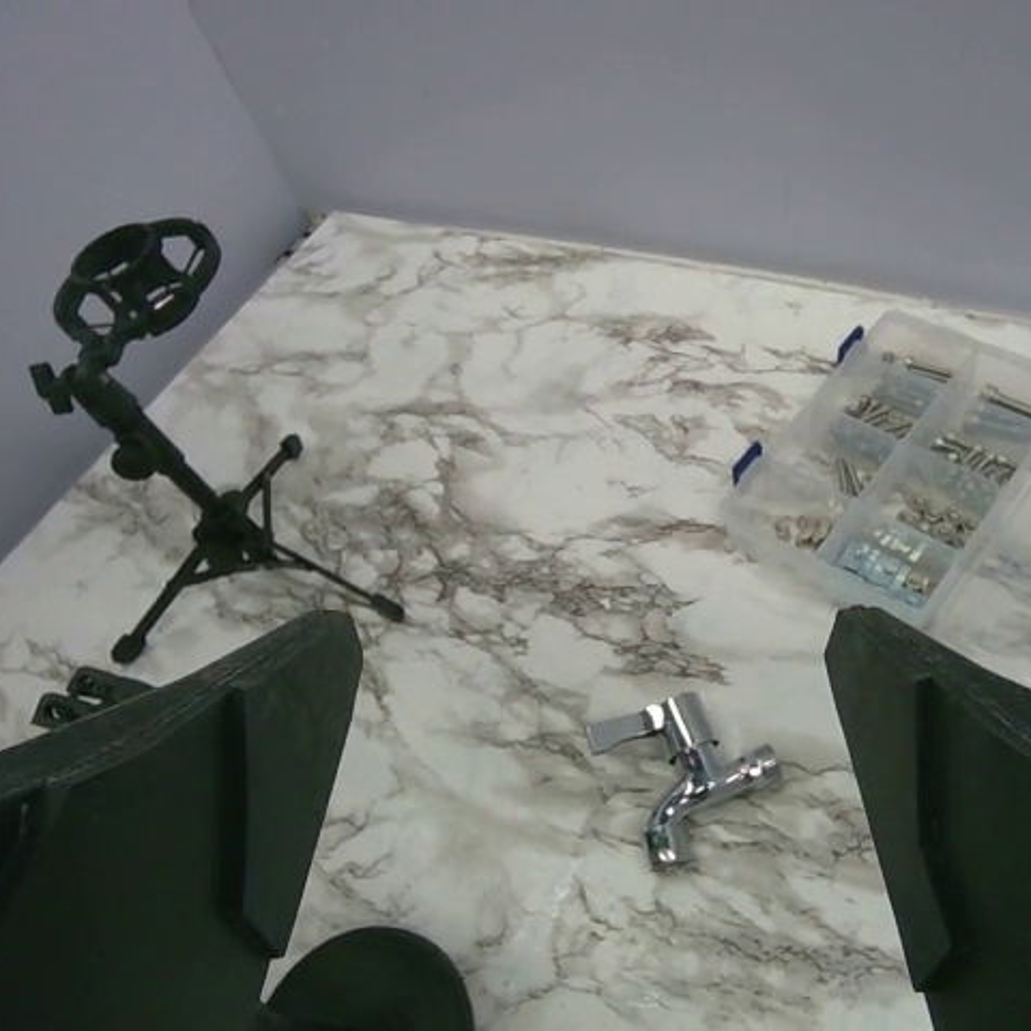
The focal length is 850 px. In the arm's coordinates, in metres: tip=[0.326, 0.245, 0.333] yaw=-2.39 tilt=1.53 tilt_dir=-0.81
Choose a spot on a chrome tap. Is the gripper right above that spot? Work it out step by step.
Chrome tap: pixel (701, 782)
Spot straight below the gripper: (732, 966)
Gap right in the picture: about -0.008 m
Gap up in the picture: about 0.082 m
Picture right, in the arm's axes = (cos(yaw), sin(yaw)) = (cos(-2.39), sin(-2.39)) = (-0.731, -0.683)
Picture up, in the arm's axes = (-sin(yaw), cos(yaw)) = (0.683, -0.731)
Move = gap right * picture right + gap up * picture up = -0.008 * (-0.731, -0.683) + 0.082 * (0.683, -0.731) = (0.062, -0.054) m
Goal = tip + move = (0.326, 0.245) + (0.062, -0.054) = (0.388, 0.191) m
Length of the move = sqrt(0.062^2 + (-0.054)^2) = 0.082 m
Lined up (within 0.02 m)? 0.082 >= 0.02, so no
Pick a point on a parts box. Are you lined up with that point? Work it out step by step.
Parts box: pixel (907, 460)
Spot straight below the gripper: (732, 966)
Gap right in the picture: about 0.132 m
Gap up in the picture: about 0.271 m
Picture right, in the arm's axes = (cos(yaw), sin(yaw)) = (cos(-2.39), sin(-2.39)) = (-0.731, -0.683)
Picture up, in the arm's axes = (-sin(yaw), cos(yaw)) = (0.683, -0.731)
Move = gap right * picture right + gap up * picture up = 0.132 * (-0.731, -0.683) + 0.271 * (0.683, -0.731) = (0.089, -0.288) m
Goal = tip + move = (0.326, 0.245) + (0.089, -0.288) = (0.415, -0.043) m
Length of the move = sqrt(0.089^2 + (-0.288)^2) = 0.301 m
Lined up (within 0.02 m)? 0.301 >= 0.02, so no
